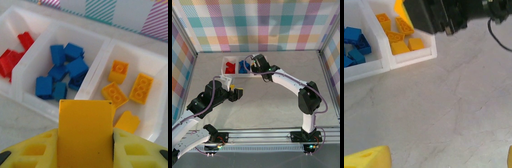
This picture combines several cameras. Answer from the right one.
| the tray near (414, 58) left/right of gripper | left |
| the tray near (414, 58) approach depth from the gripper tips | 33.4 cm |
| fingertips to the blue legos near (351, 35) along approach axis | 33.8 cm |
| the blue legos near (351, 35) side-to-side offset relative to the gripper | 21.4 cm left |
